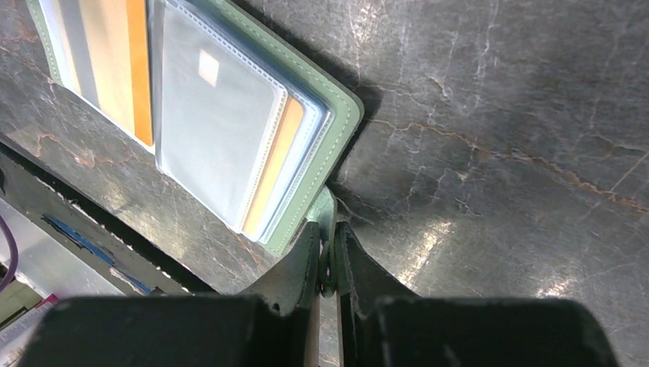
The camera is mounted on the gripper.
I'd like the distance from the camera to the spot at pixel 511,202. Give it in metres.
0.109

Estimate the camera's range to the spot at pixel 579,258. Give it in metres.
0.107

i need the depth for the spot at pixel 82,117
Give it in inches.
8.8

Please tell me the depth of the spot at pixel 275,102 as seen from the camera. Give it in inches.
4.8

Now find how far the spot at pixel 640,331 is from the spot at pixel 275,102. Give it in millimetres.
136

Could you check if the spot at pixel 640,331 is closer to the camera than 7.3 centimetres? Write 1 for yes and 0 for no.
0

